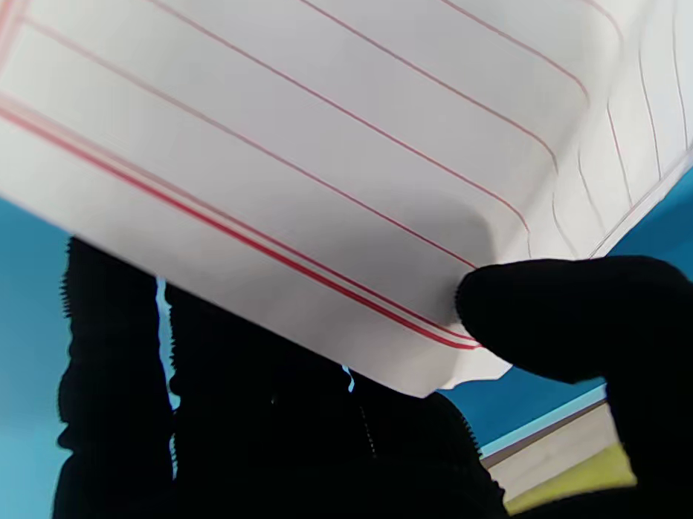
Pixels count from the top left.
> Which one's further back, point column 558, row 386 or point column 692, row 243?
That's point column 692, row 243.
> Can you measure point column 685, row 209 to point column 558, row 386?
Roughly 12.7 centimeters.
> Depth to point column 610, row 457, please.
Estimated at 42.9 centimeters.
> Which is at a greater distance from the camera, point column 590, row 417 or point column 524, row 400?
Point column 590, row 417 is farther.
> If I'm looking through this camera, how far away is point column 673, row 232?
About 24.9 centimeters.
